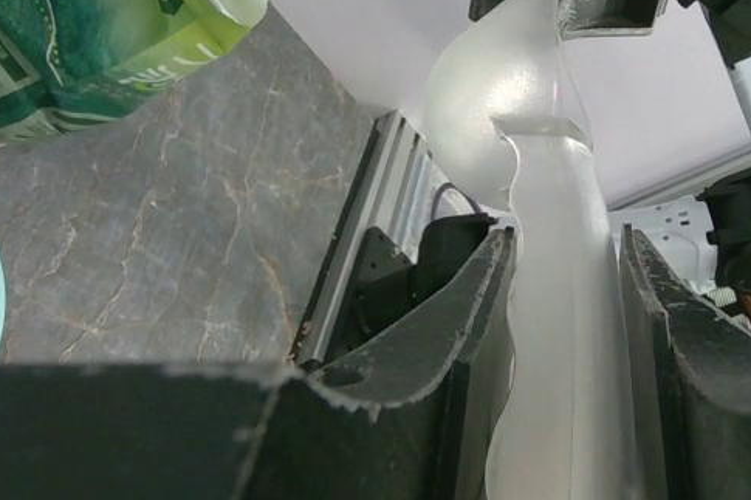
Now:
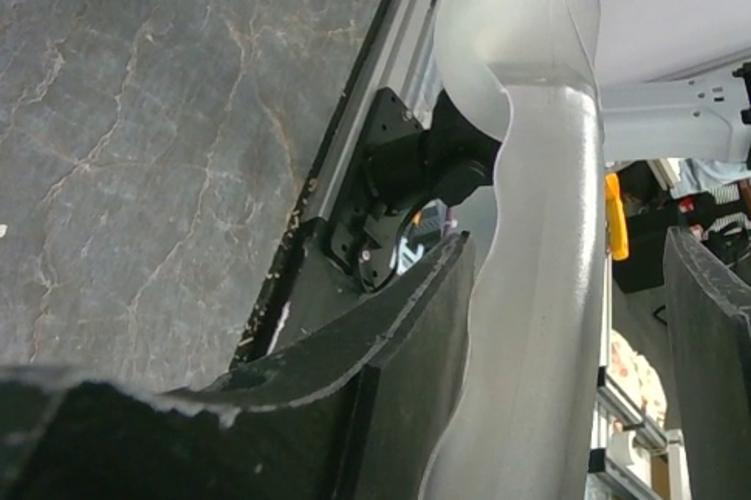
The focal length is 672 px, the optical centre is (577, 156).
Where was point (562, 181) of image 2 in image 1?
moved
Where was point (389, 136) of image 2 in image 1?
[378, 274]
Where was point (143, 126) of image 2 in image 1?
[147, 286]
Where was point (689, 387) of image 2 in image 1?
on the gripper
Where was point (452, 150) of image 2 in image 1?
[439, 283]
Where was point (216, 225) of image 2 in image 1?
hidden
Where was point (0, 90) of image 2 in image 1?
[19, 266]
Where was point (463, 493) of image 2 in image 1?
moved
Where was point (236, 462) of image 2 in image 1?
on the gripper
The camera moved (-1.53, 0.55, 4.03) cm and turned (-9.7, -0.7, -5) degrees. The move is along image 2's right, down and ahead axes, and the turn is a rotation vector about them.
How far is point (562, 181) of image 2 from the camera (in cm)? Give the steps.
In image 1: it moved, so can't triangulate
Estimated depth ~ 14.3 cm
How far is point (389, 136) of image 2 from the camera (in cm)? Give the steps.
In image 1: (378, 274)
Lens distortion: small
Without the rotation = (378, 274) rotated by (9.7, 0.7, 5) degrees = (385, 142)
Parallax in y = 142 - 136 = 6 px, too small to triangulate
Estimated depth ~ 63.8 cm
